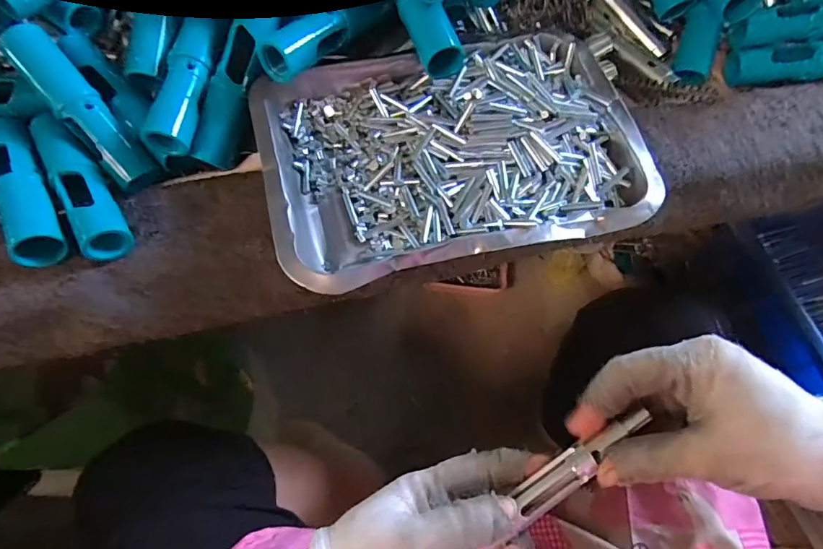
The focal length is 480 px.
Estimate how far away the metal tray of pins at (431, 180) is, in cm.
33.6
